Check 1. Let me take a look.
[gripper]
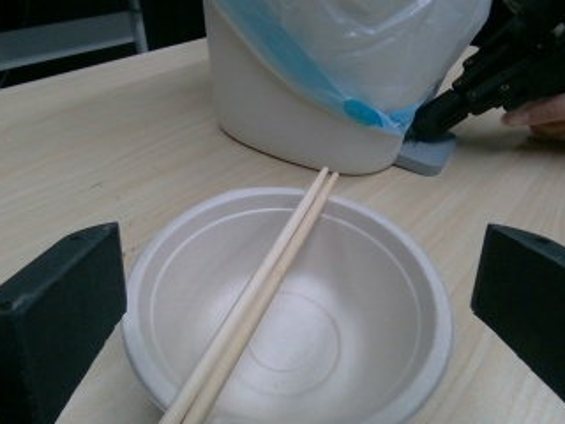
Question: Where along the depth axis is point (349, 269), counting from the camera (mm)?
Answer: 202 mm

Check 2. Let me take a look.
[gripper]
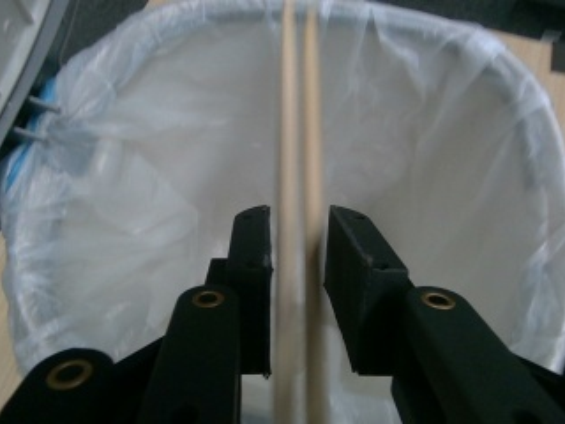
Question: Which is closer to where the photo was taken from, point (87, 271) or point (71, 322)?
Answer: Point (71, 322)

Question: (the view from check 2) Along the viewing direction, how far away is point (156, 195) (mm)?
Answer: 222 mm

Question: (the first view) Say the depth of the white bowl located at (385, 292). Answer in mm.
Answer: 184 mm

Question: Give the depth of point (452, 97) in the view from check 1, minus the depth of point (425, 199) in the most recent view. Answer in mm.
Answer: 68 mm

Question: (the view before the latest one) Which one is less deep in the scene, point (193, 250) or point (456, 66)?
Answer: Point (193, 250)

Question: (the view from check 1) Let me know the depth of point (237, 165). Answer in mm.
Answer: 314 mm

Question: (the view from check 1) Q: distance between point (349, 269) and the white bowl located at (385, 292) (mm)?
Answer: 25 mm

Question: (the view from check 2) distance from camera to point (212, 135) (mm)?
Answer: 264 mm

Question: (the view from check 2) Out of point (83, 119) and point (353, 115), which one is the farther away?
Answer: Point (353, 115)

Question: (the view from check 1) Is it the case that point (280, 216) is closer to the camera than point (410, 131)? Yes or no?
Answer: Yes

